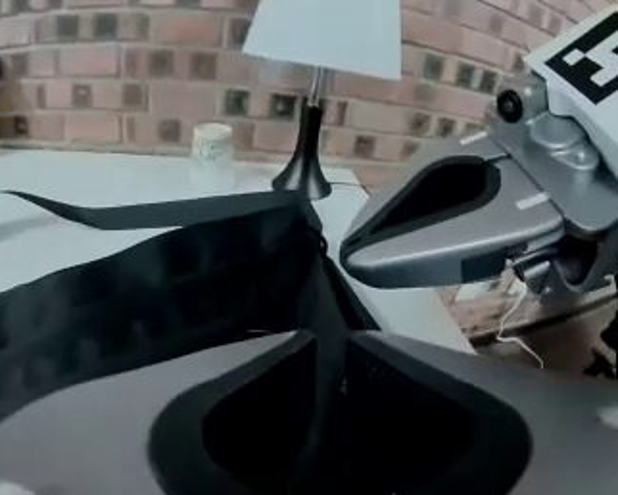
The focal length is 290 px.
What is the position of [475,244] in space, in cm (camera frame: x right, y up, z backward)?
(7.1, -0.1, -11.4)

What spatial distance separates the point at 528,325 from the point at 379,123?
1.27 metres

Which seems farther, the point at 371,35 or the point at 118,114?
the point at 118,114

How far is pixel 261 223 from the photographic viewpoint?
0.23 meters

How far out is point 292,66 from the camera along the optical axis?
0.43 metres

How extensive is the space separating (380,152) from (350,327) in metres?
0.43

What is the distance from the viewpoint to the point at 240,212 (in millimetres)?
349

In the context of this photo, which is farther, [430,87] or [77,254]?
[430,87]

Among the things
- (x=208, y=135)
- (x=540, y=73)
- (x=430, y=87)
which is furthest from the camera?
(x=430, y=87)

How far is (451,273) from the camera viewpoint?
128 millimetres

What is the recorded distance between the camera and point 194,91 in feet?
1.41

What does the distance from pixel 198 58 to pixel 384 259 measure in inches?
18.27

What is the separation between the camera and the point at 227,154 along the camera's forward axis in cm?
38.7

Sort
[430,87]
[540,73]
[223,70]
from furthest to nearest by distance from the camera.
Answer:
[430,87] → [223,70] → [540,73]

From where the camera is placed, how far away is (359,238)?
148mm

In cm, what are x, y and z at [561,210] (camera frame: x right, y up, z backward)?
(10.6, 1.2, -9.8)

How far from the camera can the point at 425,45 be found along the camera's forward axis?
0.42 meters

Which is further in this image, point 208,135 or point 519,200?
point 208,135

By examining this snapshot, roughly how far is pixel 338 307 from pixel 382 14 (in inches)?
12.47

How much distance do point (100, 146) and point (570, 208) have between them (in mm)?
641

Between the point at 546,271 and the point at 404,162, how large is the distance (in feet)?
1.56

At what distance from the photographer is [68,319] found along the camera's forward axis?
13.7 cm

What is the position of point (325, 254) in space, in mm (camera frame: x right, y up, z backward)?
(16, -7, -280)
